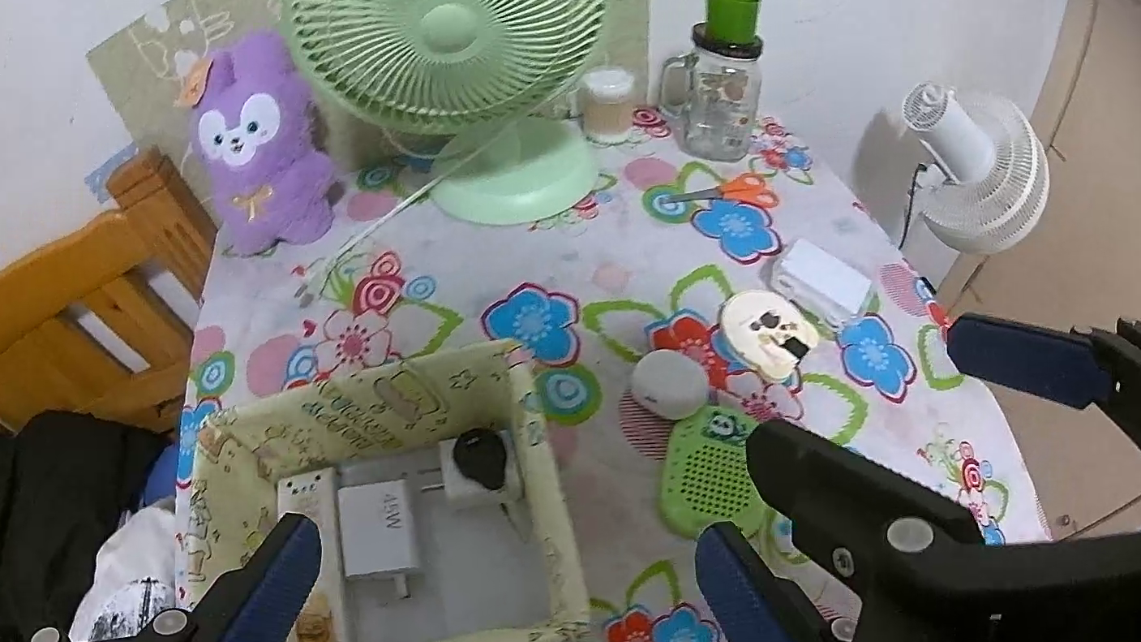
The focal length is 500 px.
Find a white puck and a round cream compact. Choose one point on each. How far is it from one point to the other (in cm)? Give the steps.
White puck: at (669, 383), depth: about 31.7 cm
Round cream compact: at (767, 334), depth: about 33.9 cm
Difference in the image plane: about 9.7 cm
Depth difference = 33.9 - 31.7 = 2.2 cm
Distance = sqrt(difference in the image plane^2 + depth difference^2) = sqrt(9.7^2 + 2.2^2) = 9.9 cm
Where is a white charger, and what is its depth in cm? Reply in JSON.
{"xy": [377, 529], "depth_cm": 28.0}
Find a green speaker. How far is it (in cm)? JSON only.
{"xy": [710, 480], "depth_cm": 29.2}
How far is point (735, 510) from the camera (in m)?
0.28
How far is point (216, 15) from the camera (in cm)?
32.4
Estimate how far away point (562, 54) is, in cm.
27.5
